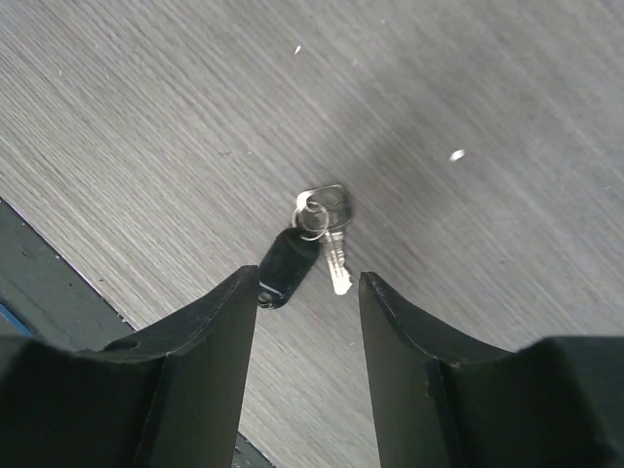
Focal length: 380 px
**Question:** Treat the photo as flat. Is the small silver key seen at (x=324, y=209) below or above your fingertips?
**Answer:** above

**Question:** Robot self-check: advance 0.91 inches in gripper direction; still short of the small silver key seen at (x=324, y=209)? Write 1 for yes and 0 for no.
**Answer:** 1

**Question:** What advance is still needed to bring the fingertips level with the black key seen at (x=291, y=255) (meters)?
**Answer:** ~0.02 meters

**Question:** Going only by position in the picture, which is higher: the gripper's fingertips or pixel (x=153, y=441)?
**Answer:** the gripper's fingertips

